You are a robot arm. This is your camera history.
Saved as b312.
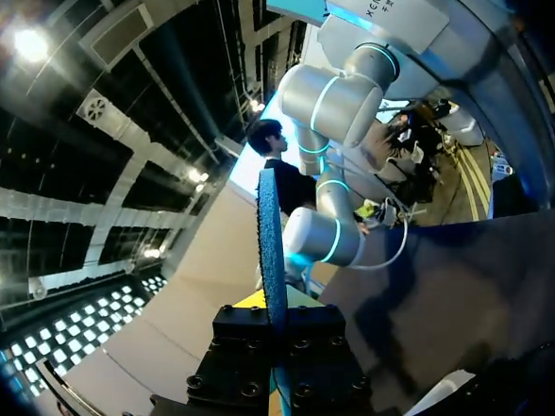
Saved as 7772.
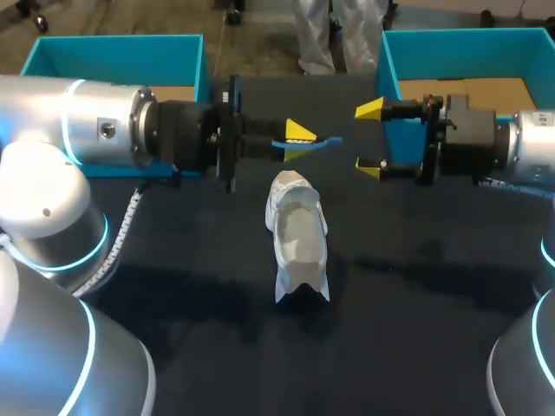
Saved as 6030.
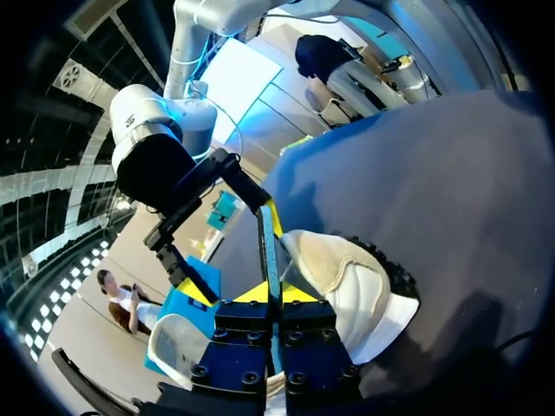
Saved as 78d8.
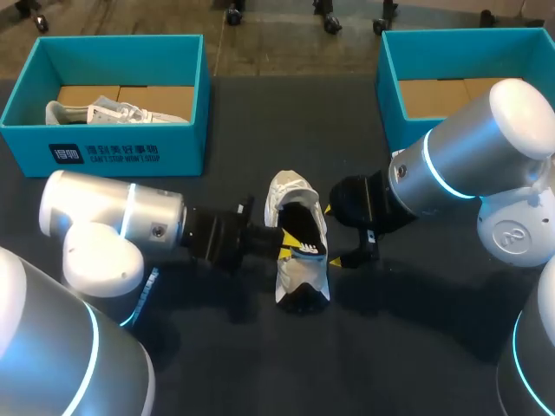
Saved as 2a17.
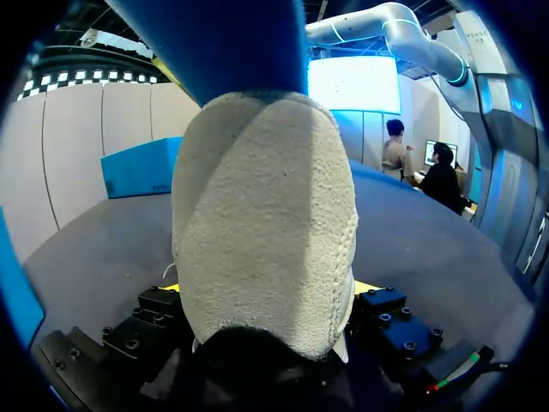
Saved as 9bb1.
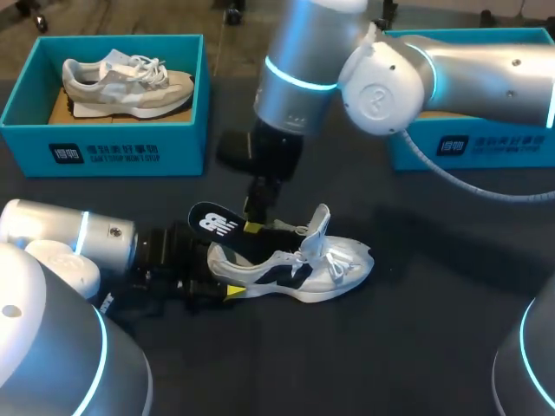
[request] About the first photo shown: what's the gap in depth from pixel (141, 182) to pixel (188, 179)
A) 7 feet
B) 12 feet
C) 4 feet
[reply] A)
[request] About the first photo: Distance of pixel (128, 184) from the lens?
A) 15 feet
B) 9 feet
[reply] A)
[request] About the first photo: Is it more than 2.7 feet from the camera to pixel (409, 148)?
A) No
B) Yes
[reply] B)
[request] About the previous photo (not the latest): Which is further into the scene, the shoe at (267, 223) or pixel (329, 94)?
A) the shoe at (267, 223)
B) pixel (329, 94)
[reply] B)
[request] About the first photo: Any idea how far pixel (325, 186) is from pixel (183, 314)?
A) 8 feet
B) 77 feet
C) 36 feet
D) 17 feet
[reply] A)
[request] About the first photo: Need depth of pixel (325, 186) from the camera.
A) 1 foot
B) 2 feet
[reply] B)
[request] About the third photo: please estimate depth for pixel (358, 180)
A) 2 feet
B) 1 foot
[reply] B)
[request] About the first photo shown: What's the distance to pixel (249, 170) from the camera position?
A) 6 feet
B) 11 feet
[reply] A)
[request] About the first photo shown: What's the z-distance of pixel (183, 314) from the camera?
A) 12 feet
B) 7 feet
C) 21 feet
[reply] B)
